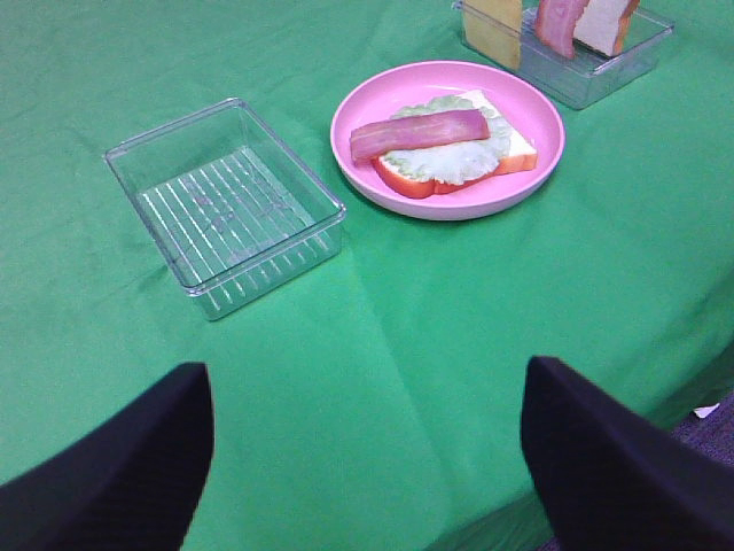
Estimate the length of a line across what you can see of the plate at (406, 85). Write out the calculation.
Actual size ≈ 20.8 cm
Edge pixels: (330, 140), (564, 140)
Size in the image = 564 − 330 = 234 px
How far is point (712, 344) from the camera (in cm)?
42.4
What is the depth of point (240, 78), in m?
0.64
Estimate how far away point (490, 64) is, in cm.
63.2
